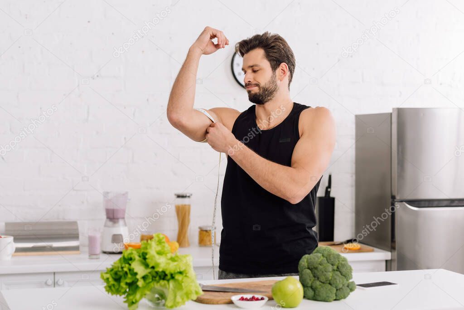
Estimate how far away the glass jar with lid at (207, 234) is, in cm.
313.9
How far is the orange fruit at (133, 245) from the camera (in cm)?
261.5
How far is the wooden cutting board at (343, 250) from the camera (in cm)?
316.4
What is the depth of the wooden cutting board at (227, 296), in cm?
151.3
